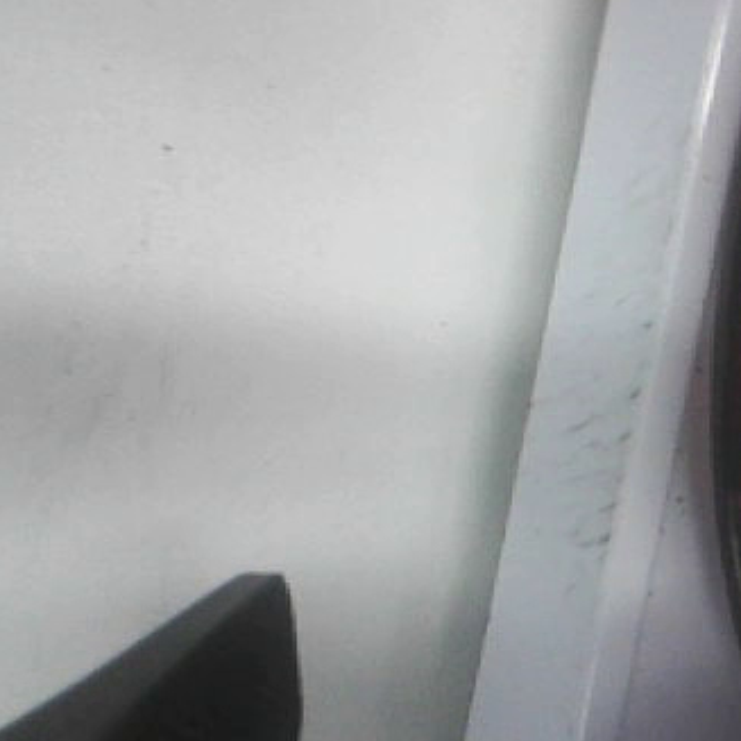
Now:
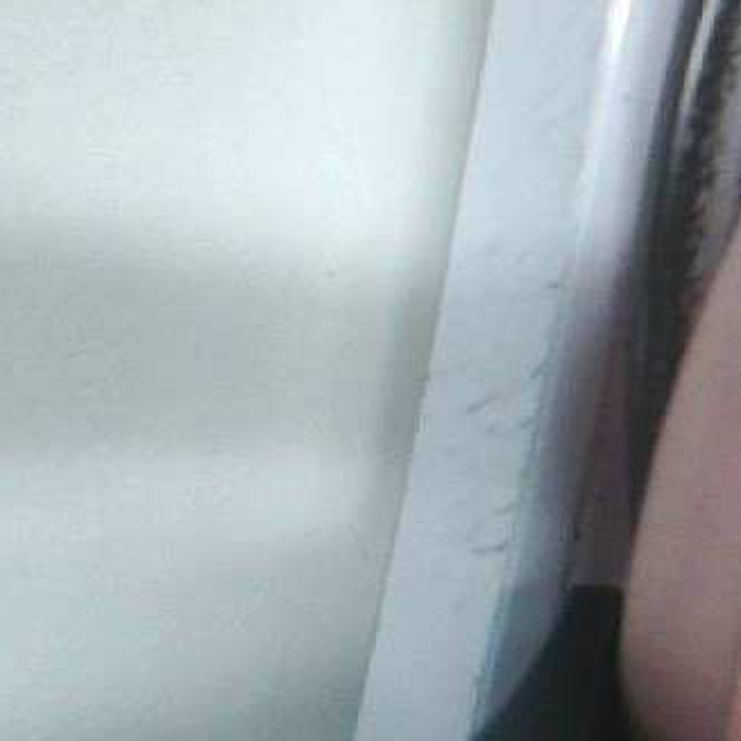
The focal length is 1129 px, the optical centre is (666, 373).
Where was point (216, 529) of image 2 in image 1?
[360, 522]
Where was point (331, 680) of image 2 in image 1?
[449, 651]
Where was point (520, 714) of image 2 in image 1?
on the gripper
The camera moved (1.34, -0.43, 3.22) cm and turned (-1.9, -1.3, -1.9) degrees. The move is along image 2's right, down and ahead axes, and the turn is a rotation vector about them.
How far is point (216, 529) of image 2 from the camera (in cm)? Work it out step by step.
In image 1: (360, 522)
Lens distortion: small
With the camera's turn undone = (360, 522) rotated by (1.9, 1.3, 1.9) degrees = (384, 474)
Disparity in x = 384 - 216 = 168 px
Pixels from centre = 384 - 666 = -282 px
Depth = (focal length * move right - pixels from centre * move ahead) / disparity = (1129 * 1.34 - (-282) * 3.22) / 168 = (1512.86 - (-908.04)) / 168 = 2420.9 / 168 = 14.4 cm
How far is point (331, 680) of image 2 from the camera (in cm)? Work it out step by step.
In image 1: (449, 651)
Lens distortion: small
With the camera's turn undone = (449, 651) rotated by (1.9, 1.3, 1.9) degrees = (469, 604)
Disparity in x = 469 - 331 = 138 px
Pixels from centre = 469 - 666 = -197 px
Depth = (focal length * move right - pixels from centre * move ahead) / disparity = (1129 * 1.34 - (-197) * 3.22) / 138 = (1512.86 - (-634.34)) / 138 = 2147.2 / 138 = 15.6 cm
